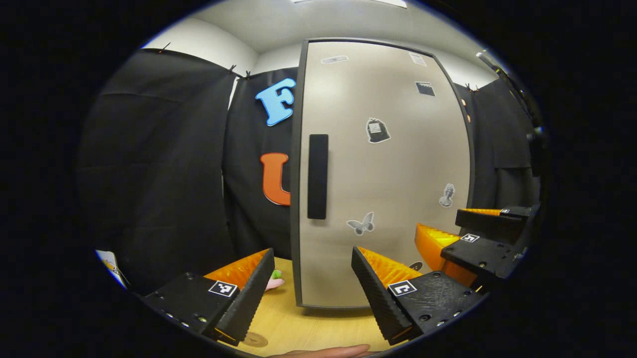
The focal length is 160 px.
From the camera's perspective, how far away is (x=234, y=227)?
35.51 inches

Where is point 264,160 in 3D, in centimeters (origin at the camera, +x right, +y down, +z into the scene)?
(-30.8, -13.7, 88.6)

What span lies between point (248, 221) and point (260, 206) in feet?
0.499

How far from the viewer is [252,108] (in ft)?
2.944

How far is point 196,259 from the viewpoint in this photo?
0.623 metres

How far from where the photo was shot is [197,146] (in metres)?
0.676

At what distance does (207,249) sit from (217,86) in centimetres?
116.4

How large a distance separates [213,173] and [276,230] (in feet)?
1.765

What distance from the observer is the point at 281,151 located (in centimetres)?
87.6

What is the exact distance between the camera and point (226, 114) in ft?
2.676

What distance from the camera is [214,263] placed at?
2.381 ft

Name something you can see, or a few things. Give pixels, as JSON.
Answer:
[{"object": "wooden table", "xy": [298, 323]}]

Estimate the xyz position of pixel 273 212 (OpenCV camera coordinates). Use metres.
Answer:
(-0.247, 0.201, 0.881)

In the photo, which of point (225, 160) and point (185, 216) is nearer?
point (185, 216)

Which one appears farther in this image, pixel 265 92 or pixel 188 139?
pixel 265 92

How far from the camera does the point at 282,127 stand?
0.878 meters

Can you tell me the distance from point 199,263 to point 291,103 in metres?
1.258
